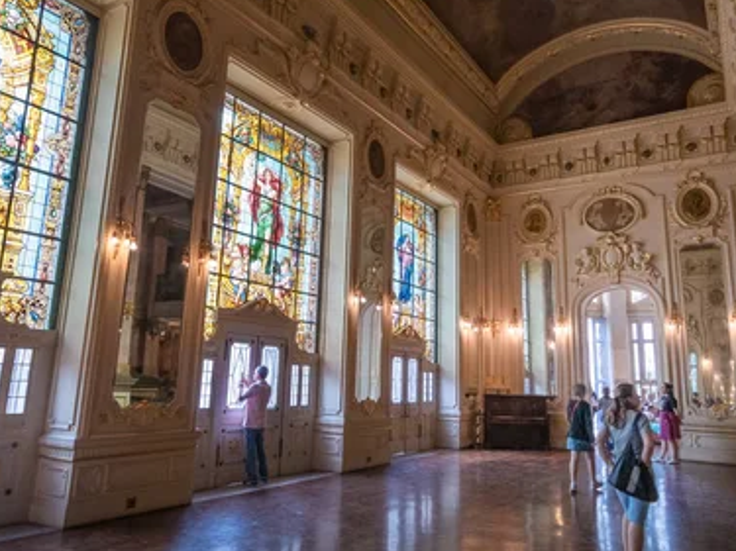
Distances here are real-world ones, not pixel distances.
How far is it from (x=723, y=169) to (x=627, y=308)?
6.76 metres

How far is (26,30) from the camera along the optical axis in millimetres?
6631

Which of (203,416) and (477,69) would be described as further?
(477,69)

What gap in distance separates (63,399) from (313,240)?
198 inches

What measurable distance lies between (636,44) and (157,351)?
13.0 metres

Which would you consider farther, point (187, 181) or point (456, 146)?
point (456, 146)

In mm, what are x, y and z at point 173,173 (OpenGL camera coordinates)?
(-2342, 1242, -7565)

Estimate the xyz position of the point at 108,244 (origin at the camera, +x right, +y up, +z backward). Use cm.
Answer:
(-274, 34, -669)

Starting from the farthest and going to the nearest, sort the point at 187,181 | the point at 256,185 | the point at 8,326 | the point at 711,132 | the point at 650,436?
the point at 711,132
the point at 256,185
the point at 187,181
the point at 8,326
the point at 650,436

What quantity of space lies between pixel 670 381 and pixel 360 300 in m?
7.45

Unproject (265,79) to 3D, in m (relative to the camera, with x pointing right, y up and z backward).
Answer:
(-1.50, 2.90, -9.11)

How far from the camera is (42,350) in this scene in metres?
6.56

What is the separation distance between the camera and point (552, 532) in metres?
6.10

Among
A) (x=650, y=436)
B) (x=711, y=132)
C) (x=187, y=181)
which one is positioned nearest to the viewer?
(x=650, y=436)

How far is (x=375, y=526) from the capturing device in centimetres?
636

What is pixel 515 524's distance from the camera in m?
6.47

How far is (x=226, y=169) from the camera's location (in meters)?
9.03

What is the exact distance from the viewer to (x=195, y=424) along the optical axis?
304 inches

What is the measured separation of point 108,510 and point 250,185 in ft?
15.8

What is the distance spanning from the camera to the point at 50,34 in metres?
6.91

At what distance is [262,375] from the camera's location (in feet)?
27.7

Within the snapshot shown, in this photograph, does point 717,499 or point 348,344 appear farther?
point 348,344

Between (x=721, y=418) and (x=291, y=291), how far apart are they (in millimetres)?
9221
